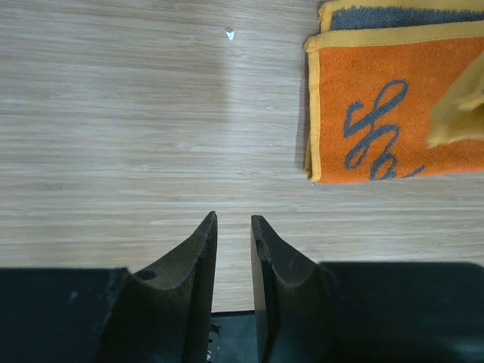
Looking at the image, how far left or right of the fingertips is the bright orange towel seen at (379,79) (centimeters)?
10.3 centimeters right.
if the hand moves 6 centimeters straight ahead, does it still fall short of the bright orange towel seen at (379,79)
Yep.
